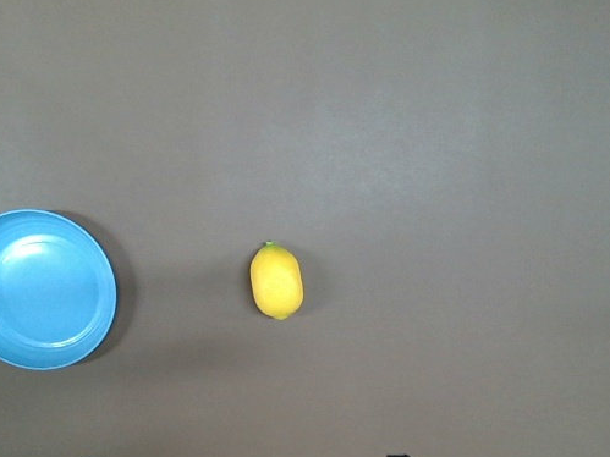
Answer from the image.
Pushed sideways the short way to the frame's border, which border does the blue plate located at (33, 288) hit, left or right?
left

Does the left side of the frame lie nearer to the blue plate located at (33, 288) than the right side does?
yes

